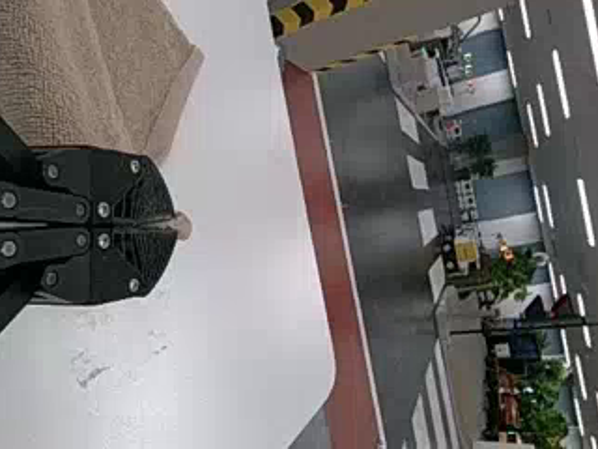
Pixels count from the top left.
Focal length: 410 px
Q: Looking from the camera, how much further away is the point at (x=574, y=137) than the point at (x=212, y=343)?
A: 6.82 m
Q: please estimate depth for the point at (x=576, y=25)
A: 5.87 m
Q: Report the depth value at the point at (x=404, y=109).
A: 7.36 m
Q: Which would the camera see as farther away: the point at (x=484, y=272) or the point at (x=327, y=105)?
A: the point at (x=484, y=272)
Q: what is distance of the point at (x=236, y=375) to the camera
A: 0.34 m
